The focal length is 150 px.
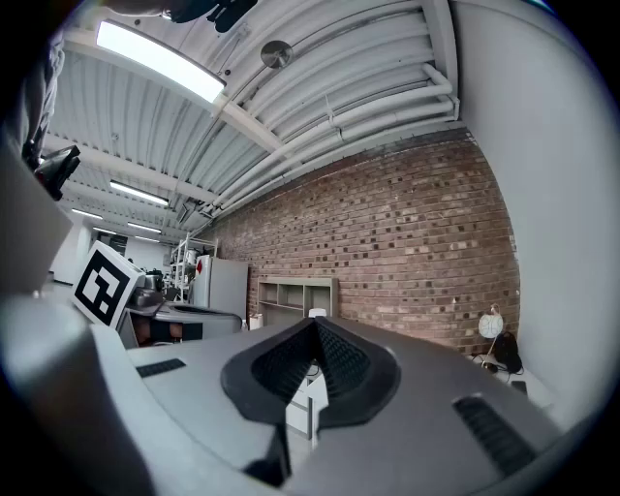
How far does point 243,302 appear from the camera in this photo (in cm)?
167.0

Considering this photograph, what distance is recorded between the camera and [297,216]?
154.9 cm

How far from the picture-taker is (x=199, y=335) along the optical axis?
0.391 ft

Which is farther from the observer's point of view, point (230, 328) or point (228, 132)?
point (228, 132)

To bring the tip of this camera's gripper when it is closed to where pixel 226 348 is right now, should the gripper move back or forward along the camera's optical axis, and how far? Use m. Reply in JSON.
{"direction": "back", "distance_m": 0.054}

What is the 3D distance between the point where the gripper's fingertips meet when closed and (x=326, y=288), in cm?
114.4

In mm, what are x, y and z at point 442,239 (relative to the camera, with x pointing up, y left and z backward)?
(52, -858, -815)

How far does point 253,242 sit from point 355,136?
67.50 inches

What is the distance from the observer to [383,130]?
99.5 centimetres

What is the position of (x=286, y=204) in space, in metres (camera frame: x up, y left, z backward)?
(0.503, 0.344, -1.683)

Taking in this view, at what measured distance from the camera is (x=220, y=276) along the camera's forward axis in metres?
1.47

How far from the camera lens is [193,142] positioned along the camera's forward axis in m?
1.29

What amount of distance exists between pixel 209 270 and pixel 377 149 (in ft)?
6.84

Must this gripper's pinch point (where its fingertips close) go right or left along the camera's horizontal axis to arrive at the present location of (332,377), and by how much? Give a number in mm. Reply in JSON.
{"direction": "right", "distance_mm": 18}

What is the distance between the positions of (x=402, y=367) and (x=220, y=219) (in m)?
3.51

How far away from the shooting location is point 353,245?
1166mm

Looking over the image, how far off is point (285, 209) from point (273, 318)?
1224 millimetres

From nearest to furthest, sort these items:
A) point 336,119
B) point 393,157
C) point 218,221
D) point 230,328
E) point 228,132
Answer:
point 230,328, point 336,119, point 393,157, point 228,132, point 218,221

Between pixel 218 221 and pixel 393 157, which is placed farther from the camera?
pixel 218 221

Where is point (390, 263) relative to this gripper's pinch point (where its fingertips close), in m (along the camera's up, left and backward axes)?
(-0.060, -0.550, -0.882)

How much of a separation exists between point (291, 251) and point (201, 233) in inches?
141.79

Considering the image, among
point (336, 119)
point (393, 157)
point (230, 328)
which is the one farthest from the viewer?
point (393, 157)

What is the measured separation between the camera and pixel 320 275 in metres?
1.29

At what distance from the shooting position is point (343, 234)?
1.23m

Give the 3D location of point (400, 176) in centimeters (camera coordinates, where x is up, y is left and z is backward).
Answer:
(57.2, -68.9, -102.8)

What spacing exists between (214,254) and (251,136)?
214.0cm
